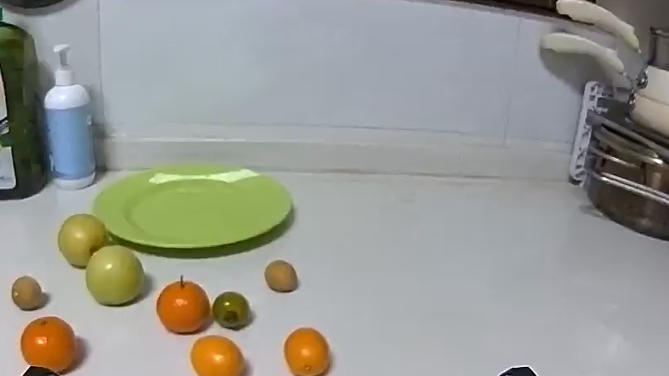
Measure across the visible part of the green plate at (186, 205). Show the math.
Actual size ~ 22.1 cm
Edges: (93, 206), (291, 206)
Size in pixels = 291 - 93 = 198 px
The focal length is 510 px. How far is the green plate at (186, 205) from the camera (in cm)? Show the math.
Depth = focal length * actual size / size in pixels = 510 * 22.1 / 198 = 56.9 cm
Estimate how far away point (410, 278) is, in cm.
46.8
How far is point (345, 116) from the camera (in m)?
0.701
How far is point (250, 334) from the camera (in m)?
0.385
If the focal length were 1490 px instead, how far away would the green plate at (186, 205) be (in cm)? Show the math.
Depth = focal length * actual size / size in pixels = 1490 * 22.1 / 198 = 166.3 cm
